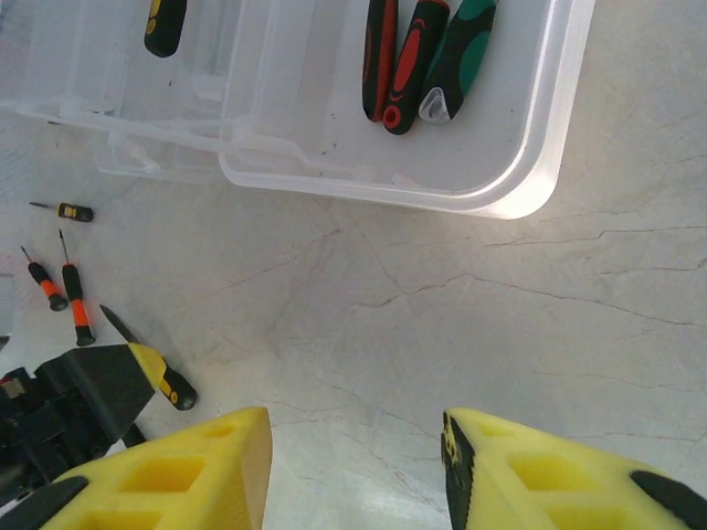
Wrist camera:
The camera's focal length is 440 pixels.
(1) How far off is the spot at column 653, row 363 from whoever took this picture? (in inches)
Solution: 6.6 in
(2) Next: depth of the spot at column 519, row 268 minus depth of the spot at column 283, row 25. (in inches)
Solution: -1.2 in
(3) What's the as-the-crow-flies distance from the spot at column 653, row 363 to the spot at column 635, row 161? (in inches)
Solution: 3.2 in
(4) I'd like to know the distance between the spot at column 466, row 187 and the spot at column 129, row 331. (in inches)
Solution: 12.6 in
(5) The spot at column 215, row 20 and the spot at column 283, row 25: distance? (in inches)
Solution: 5.8 in
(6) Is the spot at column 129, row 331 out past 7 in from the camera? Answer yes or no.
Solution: Yes
